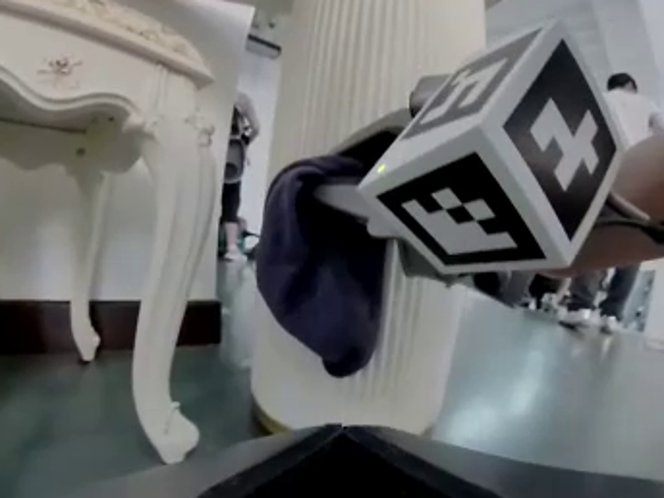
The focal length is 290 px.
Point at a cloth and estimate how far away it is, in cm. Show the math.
Location: (321, 267)
Edges: (261, 243), (386, 255)
Apparent size = sqrt((386 - 261)^2 + (255 - 243)^2) = 126 px
Physical size ≈ 10.4 cm
Depth = focal length * physical size / apparent size = 290 * 10.4 / 126 = 23.9 cm
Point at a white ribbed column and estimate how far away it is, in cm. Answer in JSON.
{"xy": [394, 24], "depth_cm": 22.8}
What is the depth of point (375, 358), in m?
0.28
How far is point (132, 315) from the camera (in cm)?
50.0
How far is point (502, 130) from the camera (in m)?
0.07
